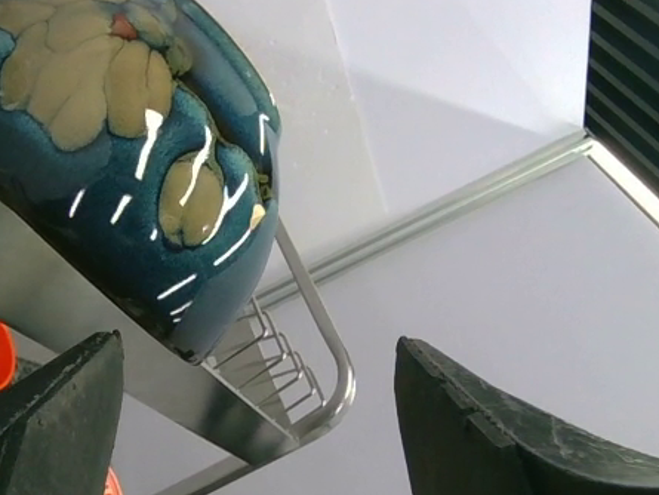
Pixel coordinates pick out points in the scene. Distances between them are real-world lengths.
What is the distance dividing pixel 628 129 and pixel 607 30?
0.452 metres

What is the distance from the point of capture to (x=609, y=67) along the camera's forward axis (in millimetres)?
2915

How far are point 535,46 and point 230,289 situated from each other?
0.899m

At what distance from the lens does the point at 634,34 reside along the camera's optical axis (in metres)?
2.664

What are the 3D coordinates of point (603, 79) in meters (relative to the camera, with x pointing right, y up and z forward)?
(1.200, 0.738, 2.990)

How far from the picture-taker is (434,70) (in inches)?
35.99

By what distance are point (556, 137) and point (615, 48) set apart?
2.008 metres

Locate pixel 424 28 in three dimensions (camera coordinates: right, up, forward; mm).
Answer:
(121, 284, 865)

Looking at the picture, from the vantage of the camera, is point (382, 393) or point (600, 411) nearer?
point (600, 411)

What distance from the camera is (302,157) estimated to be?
92.6 cm

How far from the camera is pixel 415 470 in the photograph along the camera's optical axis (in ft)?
0.414

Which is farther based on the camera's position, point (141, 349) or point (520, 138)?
point (520, 138)

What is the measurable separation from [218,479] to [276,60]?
0.572 meters

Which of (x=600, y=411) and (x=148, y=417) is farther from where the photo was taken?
(x=148, y=417)

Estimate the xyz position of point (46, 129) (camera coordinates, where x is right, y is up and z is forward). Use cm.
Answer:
(-5.6, 2.3, 12.3)

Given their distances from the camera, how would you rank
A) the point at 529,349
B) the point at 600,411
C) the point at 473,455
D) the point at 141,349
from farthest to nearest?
the point at 529,349 > the point at 600,411 > the point at 141,349 > the point at 473,455

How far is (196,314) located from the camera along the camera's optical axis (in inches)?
6.19

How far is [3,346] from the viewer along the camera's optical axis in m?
0.678

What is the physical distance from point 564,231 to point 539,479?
1.023 meters

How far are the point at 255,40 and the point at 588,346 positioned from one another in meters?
0.614

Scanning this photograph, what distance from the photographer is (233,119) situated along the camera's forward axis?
0.508ft

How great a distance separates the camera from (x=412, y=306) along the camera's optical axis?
1028 mm

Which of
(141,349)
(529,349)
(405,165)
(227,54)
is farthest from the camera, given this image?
(405,165)
